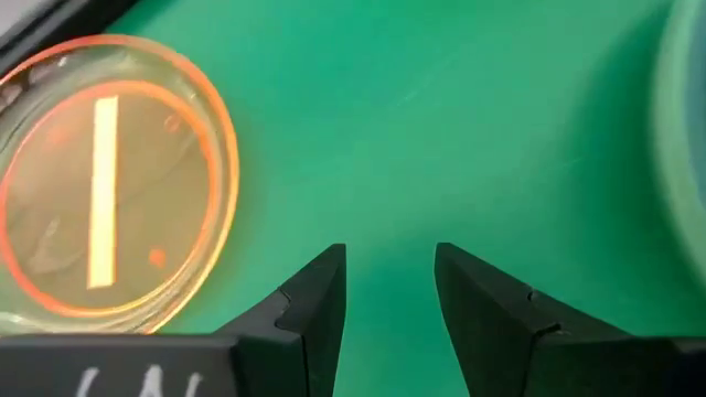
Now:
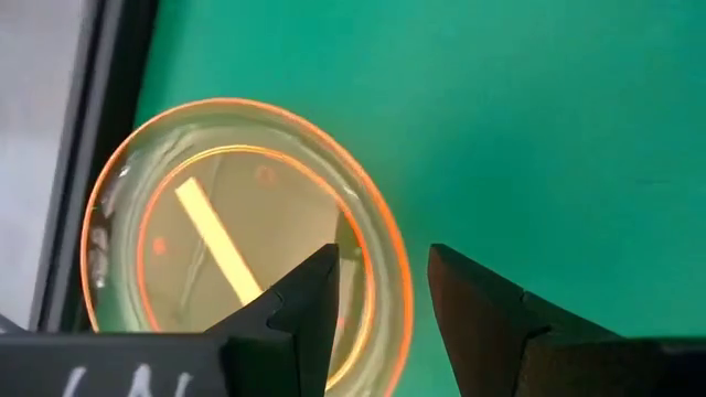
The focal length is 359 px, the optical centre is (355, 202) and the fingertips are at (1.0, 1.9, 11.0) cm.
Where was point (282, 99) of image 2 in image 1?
[216, 73]
